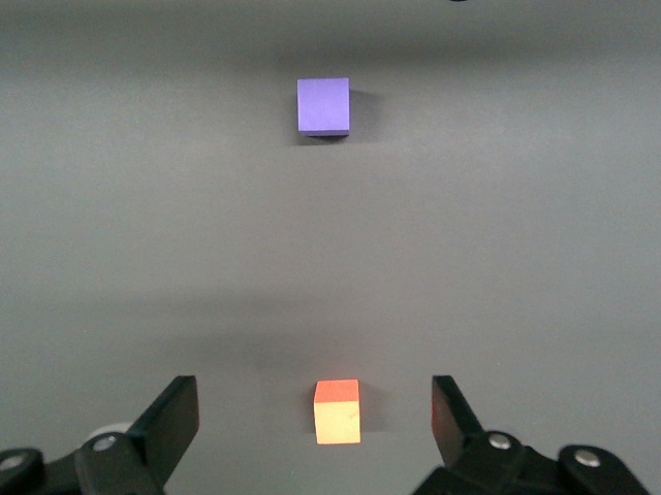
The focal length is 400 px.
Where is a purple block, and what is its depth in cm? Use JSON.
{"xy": [323, 106], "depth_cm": 47.9}
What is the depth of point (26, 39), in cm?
53.5
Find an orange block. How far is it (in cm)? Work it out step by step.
Pixel: (337, 409)
Endpoints: (335, 379), (338, 443)
Size in the image = sqrt((338 - 335)**2 + (443 - 379)**2) = 64 px
Real size ~ 8.6 cm
Distance = focal length * real size / size in the image = 400 * 8.6 / 64 = 53.8 cm
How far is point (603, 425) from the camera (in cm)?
58.8
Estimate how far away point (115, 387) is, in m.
0.617
